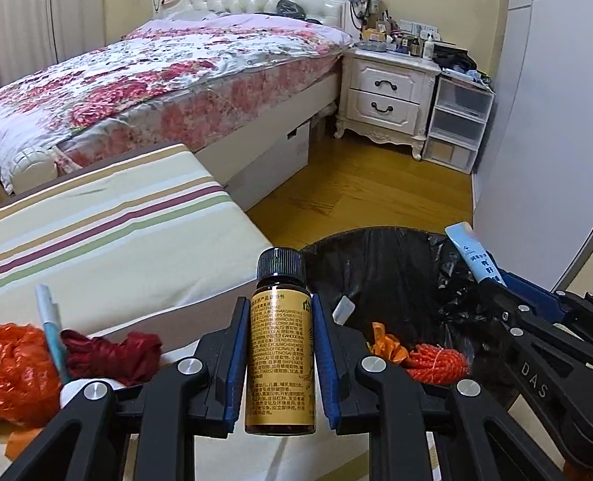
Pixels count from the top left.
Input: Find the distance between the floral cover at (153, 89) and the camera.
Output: ~24.8 inches
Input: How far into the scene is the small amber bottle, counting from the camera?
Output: ~3.8 inches
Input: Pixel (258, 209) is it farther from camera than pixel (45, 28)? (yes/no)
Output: no
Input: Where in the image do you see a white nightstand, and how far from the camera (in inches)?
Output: (389, 94), 60.1 inches
